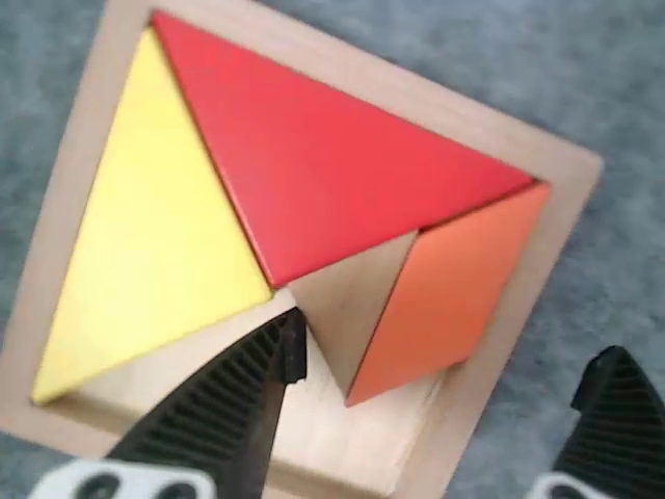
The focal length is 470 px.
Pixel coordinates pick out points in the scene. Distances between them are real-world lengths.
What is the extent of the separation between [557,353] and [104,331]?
0.124 meters

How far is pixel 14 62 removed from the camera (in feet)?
0.391

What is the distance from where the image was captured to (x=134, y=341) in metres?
0.122

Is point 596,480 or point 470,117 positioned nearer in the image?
point 596,480

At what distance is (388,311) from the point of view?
0.401 feet

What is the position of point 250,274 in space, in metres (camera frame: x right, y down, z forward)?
(-0.023, 0.006, 0.119)

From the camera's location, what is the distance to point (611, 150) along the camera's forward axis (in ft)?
0.410

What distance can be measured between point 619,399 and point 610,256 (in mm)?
47

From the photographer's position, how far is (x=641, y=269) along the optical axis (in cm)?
13.0

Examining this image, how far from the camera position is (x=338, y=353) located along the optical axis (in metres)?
0.125

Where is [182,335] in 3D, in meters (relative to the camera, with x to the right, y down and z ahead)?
(-0.042, 0.022, 0.122)

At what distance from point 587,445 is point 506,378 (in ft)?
0.159

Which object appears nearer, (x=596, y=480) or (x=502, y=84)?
(x=596, y=480)

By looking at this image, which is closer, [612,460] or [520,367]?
[612,460]

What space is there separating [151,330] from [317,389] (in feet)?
0.157

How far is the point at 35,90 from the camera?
120 mm

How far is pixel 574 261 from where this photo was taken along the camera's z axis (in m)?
0.130
